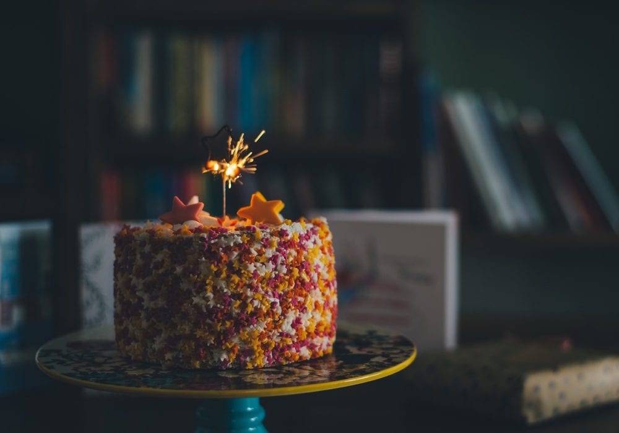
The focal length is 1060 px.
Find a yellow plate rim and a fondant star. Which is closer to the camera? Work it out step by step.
Yellow plate rim: pixel (233, 392), depth ≈ 77.7 cm
Fondant star: pixel (262, 210), depth ≈ 93.4 cm
Compare the depths: 77.7 < 93.4
Closer: yellow plate rim
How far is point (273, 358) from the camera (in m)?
0.88
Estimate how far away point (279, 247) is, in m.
0.88
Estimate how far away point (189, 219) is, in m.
0.92
